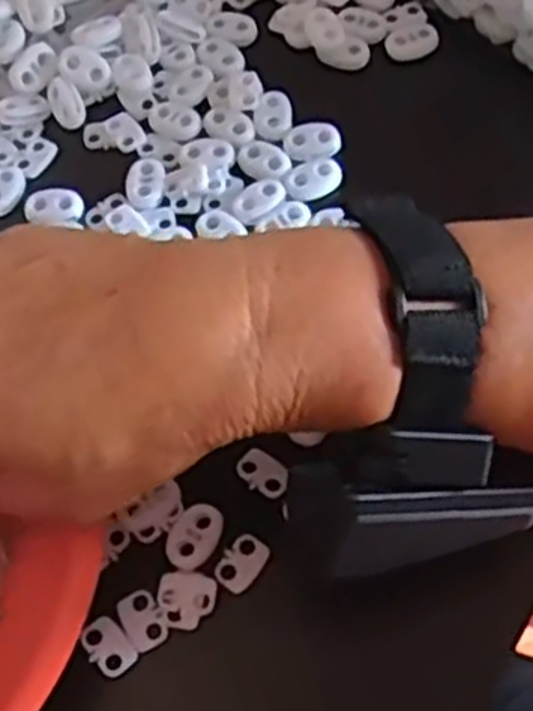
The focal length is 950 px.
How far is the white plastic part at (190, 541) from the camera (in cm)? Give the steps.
Endpoints: (210, 505), (178, 568)
True span ≈ 2.3 cm
Span in the image = √((210 - 178)² + (568 - 505)²) = 71 px
Depth = focal length · true span / span in the image = 950 · 2.3 / 71 = 30.8 cm
